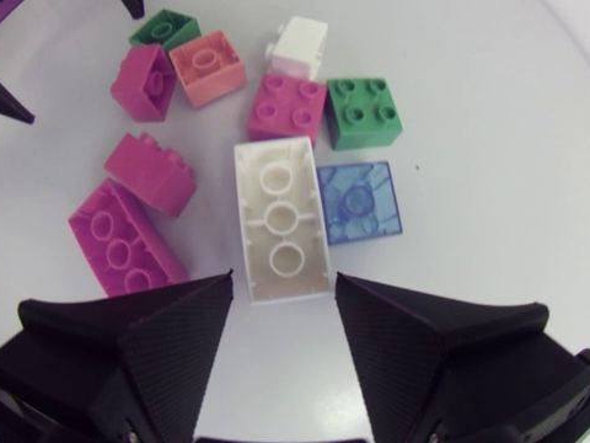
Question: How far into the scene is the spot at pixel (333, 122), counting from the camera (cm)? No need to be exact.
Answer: 12 centimetres

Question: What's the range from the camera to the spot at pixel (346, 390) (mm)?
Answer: 116 millimetres

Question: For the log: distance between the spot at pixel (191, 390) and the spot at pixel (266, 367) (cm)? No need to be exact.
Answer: 4 centimetres

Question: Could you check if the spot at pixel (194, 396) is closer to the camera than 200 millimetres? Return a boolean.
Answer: true

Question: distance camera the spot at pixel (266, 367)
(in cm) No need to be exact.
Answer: 12 centimetres

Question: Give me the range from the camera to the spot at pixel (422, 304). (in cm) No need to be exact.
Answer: 7 centimetres

